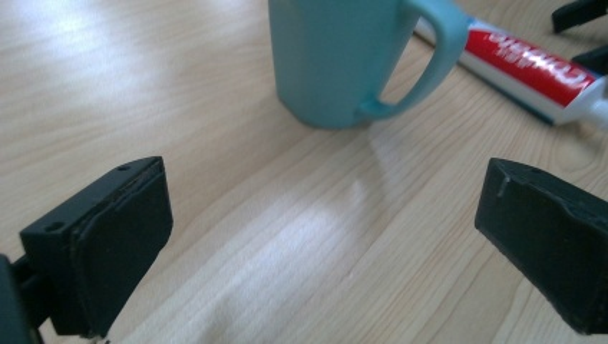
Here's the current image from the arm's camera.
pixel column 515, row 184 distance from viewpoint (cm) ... 6.7
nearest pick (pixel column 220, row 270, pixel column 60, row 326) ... pixel column 60, row 326
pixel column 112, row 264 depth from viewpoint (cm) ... 6.2
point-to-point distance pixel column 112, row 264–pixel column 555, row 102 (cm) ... 27.0
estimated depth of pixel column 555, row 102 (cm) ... 21.4
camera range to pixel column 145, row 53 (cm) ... 24.0
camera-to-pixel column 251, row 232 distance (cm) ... 15.9
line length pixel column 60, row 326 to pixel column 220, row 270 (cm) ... 9.1
